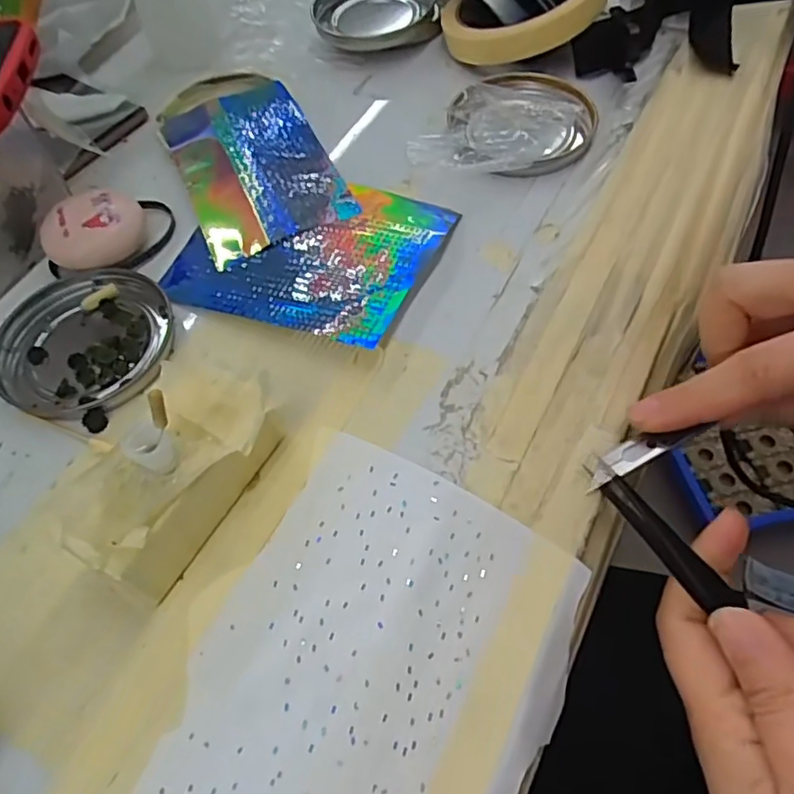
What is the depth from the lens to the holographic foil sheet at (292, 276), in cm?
29.4
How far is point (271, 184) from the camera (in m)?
0.329
